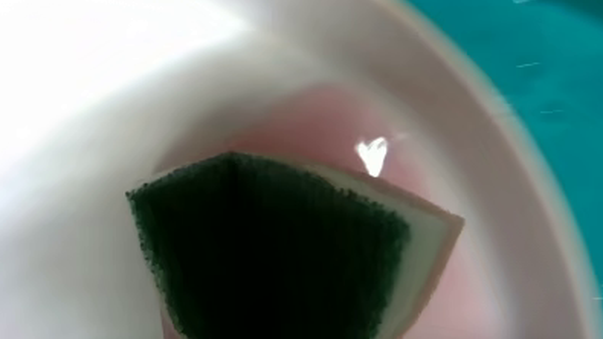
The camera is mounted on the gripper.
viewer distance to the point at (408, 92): 103 mm.
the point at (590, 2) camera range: 104 mm.
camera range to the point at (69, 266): 98 mm.
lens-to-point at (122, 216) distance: 99 mm.
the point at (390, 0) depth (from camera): 103 mm.
